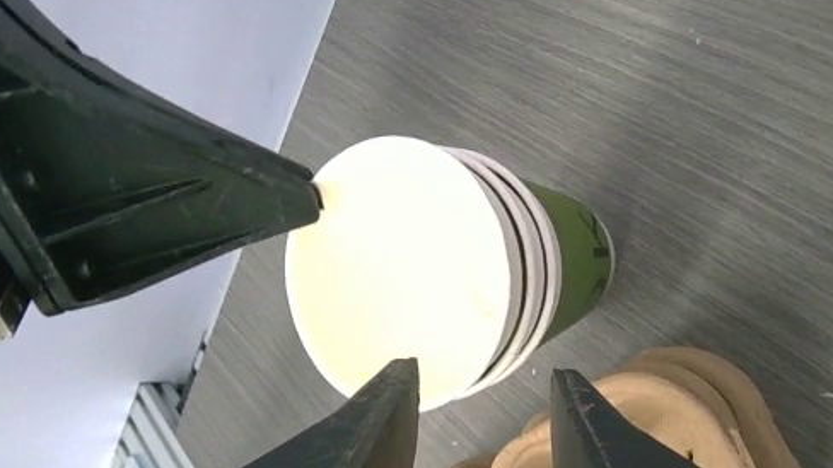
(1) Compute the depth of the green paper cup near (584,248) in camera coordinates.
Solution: 27.9 centimetres
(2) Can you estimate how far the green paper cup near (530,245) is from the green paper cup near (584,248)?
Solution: 7.5 centimetres
